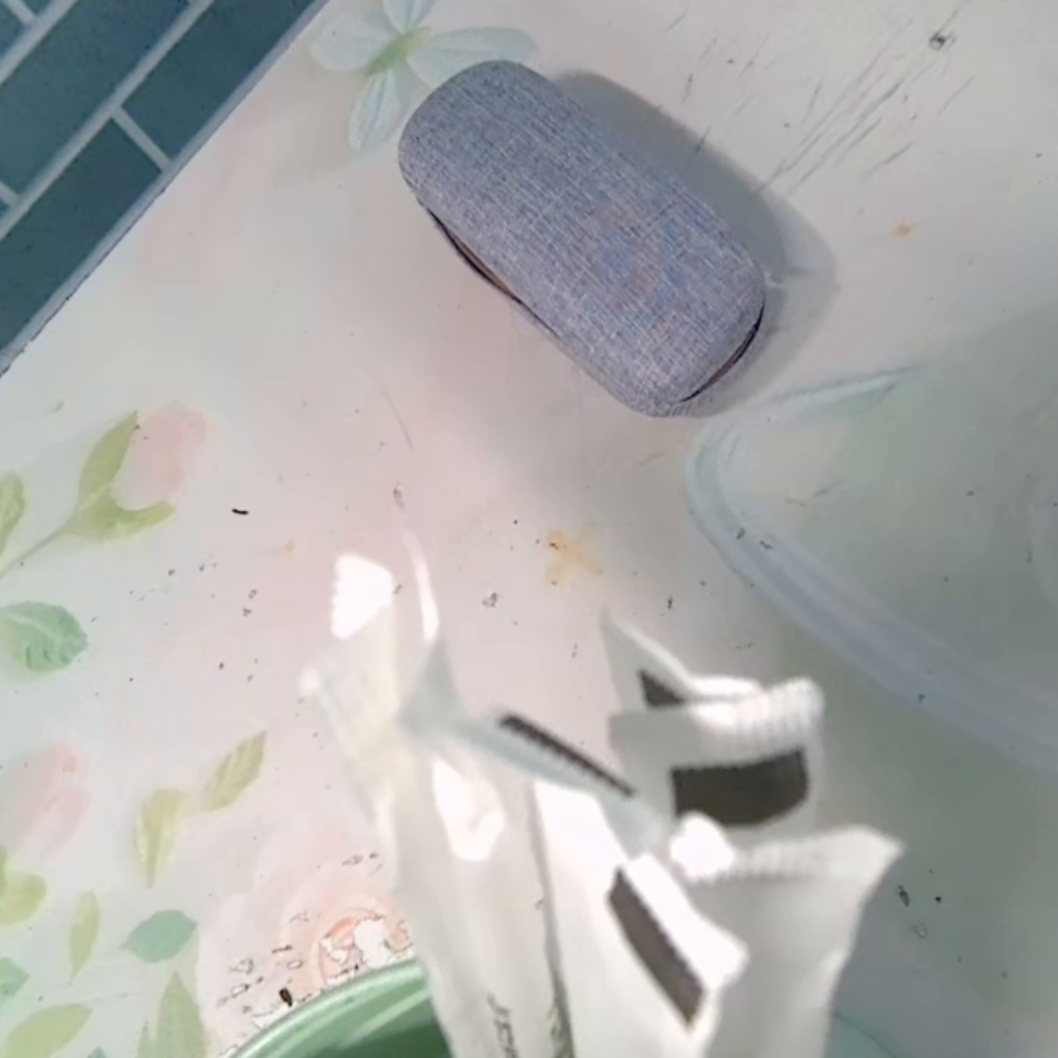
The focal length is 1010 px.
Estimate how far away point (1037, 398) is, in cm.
29.2
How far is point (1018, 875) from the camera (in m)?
0.254
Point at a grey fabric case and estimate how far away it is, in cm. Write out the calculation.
Position in the image: (584, 228)
Edges: (515, 300), (643, 163)
Span in pixels = √((643 - 515)² + (300 - 163)²) = 187 px
True span ≈ 5.7 cm
Distance from the camera = focal length × true span / span in pixels = 1010 × 5.7 / 187 = 30.8 cm
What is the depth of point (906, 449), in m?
0.300
